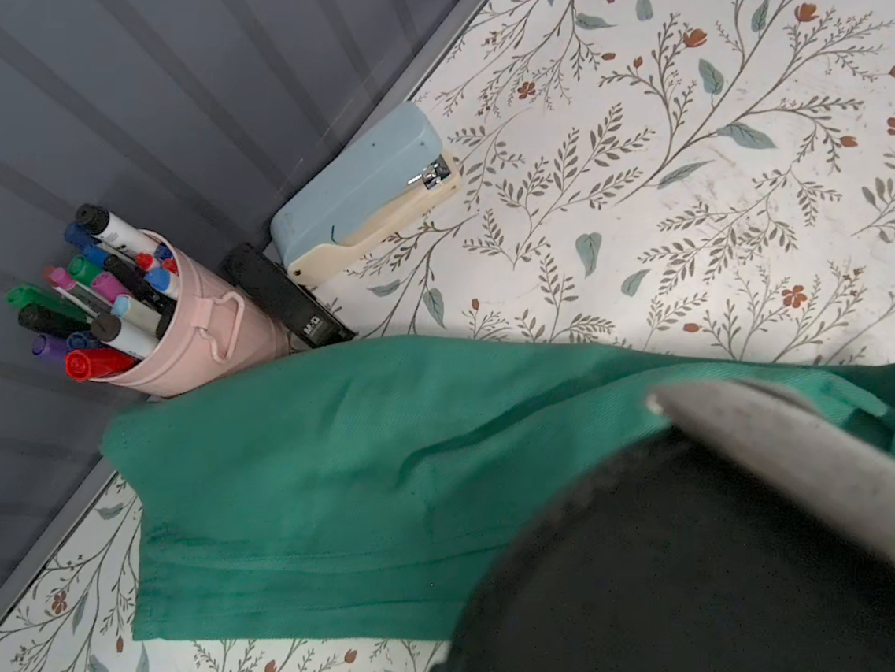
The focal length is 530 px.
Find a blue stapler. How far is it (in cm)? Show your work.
Pixel: (393, 175)
Edge pixels: (280, 255), (440, 139)
Size in the image = sqrt((440 - 280)^2 + (255 - 139)^2) = 198 px
Real size ≈ 14.1 cm
Distance = focal length * real size / size in the image = 530 * 14.1 / 198 = 37.7 cm
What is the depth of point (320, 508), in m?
0.373
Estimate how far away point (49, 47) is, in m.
0.292
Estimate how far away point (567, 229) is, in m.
0.388
